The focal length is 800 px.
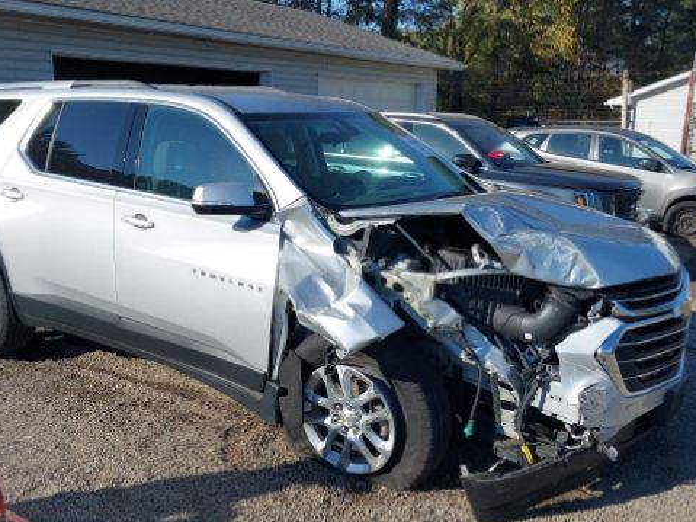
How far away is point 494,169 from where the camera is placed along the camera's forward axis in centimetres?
893

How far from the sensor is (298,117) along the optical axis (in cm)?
474

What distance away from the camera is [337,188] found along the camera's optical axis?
432 centimetres

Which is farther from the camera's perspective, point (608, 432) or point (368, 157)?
point (368, 157)

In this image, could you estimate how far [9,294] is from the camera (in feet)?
17.5

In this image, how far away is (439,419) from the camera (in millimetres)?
3667

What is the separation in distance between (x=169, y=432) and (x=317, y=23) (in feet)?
54.8

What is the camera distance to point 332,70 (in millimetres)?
17770

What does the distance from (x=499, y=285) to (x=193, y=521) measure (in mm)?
1764

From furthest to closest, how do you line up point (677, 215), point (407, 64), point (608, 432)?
point (407, 64)
point (677, 215)
point (608, 432)

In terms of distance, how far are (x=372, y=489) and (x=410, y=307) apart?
94cm

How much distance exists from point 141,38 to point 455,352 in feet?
34.8

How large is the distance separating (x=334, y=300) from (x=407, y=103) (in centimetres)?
1855

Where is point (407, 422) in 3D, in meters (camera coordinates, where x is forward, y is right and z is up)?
(3.70, 0.27, -0.74)

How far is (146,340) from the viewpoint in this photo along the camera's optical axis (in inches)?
180

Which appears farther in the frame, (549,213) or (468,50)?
(468,50)

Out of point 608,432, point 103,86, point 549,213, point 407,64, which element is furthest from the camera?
point 407,64

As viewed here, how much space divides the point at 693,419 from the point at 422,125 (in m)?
5.67

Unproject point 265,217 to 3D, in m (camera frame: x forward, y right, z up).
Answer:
(4.03, -0.42, 0.22)

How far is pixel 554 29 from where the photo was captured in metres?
34.3

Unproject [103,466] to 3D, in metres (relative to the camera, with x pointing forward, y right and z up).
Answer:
(4.10, -1.26, -1.06)

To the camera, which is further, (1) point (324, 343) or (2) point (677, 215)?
(2) point (677, 215)

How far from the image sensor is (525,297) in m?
3.75
